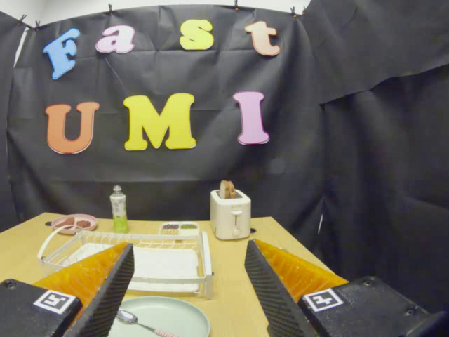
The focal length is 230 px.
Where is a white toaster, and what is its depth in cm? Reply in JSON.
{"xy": [231, 213], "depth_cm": 73.4}
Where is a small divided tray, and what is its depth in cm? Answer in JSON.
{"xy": [180, 228], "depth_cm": 85.7}
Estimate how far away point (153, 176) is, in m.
1.072
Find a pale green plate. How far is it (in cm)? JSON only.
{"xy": [170, 320], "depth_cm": 31.1}
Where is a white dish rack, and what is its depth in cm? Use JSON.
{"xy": [164, 265], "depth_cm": 54.7}
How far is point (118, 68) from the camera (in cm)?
106.8
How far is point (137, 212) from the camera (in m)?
1.064
